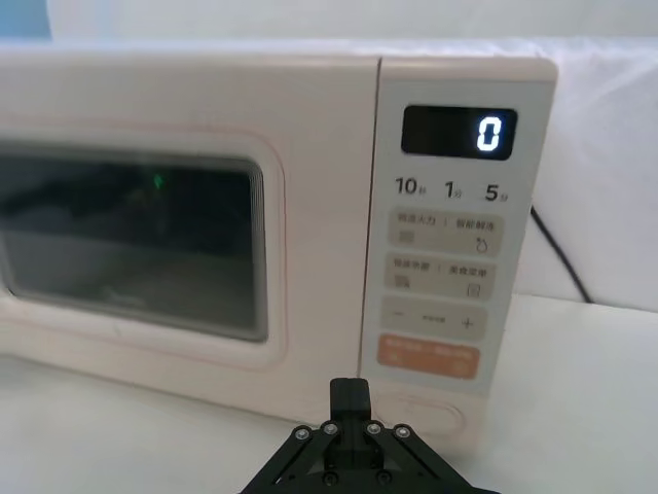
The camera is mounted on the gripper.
Estimate the actual length of the button at 422,318. Roughly is fine.
Answer:
6 cm
How far from the camera would you say the button at 422,318 is? Roughly is fine.
Answer:
24 cm
